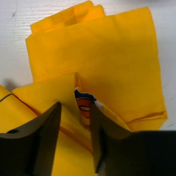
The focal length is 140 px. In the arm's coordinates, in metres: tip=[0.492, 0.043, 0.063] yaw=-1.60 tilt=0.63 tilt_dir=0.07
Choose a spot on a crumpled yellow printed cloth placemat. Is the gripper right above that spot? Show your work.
Crumpled yellow printed cloth placemat: at (110, 55)
Spot straight below the gripper: (75, 106)
Offset right in the image ~ 0.038 m
Offset up in the image ~ 0.051 m
Image right, in the arm's axes = (cos(yaw), sin(yaw)) = (cos(-1.60), sin(-1.60)) = (-0.029, -1.000)
Image up, in the arm's axes = (-sin(yaw), cos(yaw)) = (1.000, -0.029)
Move = offset right * image right + offset up * image up = 0.038 * (-0.029, -1.000) + 0.051 * (1.000, -0.029) = (0.050, -0.039) m
Target = tip + move = (0.492, 0.043) + (0.050, -0.039) = (0.542, 0.004) m
Distance to move = sqrt(0.050**2 + (-0.039)**2) = 0.063 m
Lined up (within 0.02 m)? 0.063 >= 0.02, so no
